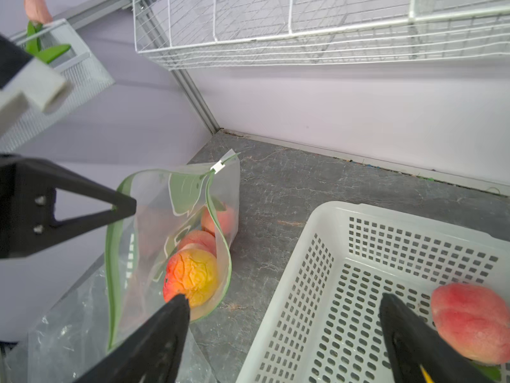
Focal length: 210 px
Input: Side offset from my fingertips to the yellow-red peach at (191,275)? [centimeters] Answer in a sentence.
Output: The off-center distance of the yellow-red peach at (191,275) from the gripper centerline is 10.8 centimeters to the left.
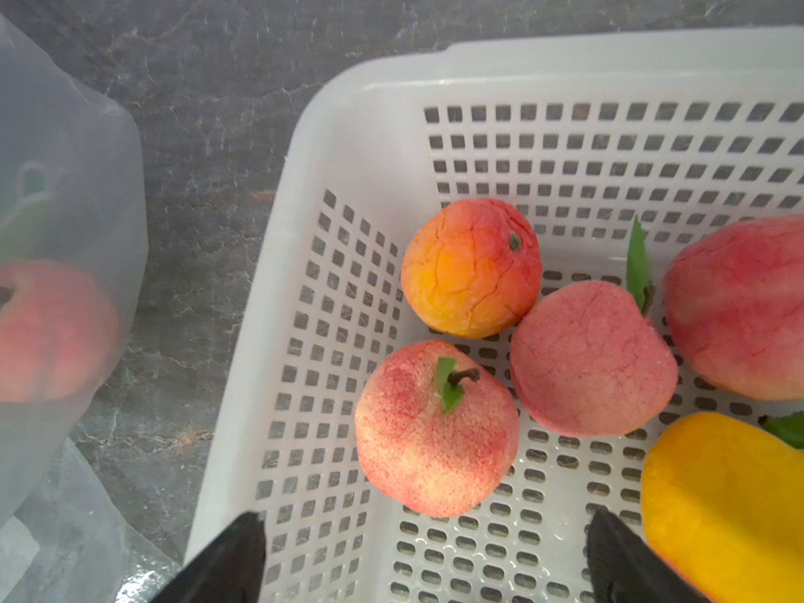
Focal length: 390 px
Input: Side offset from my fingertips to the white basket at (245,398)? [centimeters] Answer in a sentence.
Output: The off-center distance of the white basket at (245,398) from the gripper centerline is 6.7 centimeters to the left.
